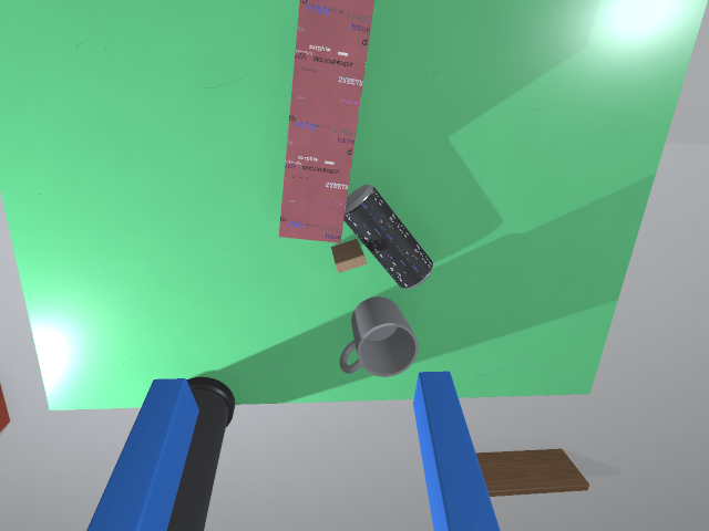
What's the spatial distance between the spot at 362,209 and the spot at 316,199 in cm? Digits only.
9.4
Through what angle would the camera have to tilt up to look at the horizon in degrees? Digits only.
69
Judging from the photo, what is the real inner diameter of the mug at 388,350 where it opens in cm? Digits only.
6.8
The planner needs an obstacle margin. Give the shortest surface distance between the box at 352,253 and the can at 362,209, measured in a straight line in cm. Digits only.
0.4
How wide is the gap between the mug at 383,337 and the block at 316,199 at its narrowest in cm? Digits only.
12.7
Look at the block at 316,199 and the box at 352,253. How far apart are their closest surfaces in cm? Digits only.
4.1
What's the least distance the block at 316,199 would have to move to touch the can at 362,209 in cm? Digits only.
0.5
